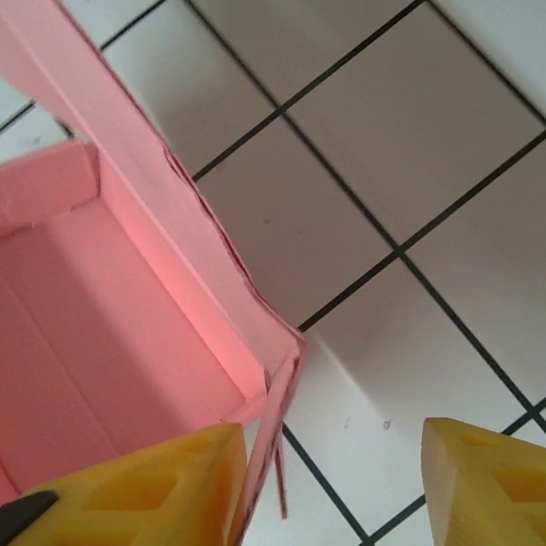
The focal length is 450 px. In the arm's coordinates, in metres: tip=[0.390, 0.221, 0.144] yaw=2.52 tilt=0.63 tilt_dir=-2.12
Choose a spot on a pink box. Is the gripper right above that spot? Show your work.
Pink box: pixel (120, 332)
Spot straight below the gripper: (346, 391)
Offset right in the picture ≈ -0.115 m
Offset up in the picture ≈ 0.032 m
Picture right, in the arm's axes = (cos(yaw), sin(yaw)) = (cos(2.52), sin(2.52)) = (-0.813, 0.582)
Picture up, in the arm's axes = (-sin(yaw), cos(yaw)) = (-0.582, -0.813)
Move = offset right × picture right + offset up × picture up = -0.115 × (-0.813, 0.582) + 0.032 × (-0.582, -0.813) = (0.075, -0.093) m
Goal = tip + move = (0.390, 0.221) + (0.075, -0.093) = (0.465, 0.128) m
Distance to move = √(0.075² + (-0.093)²) = 0.119 m
Lined up (within 0.02 m)? 0.119 ≥ 0.02, so no
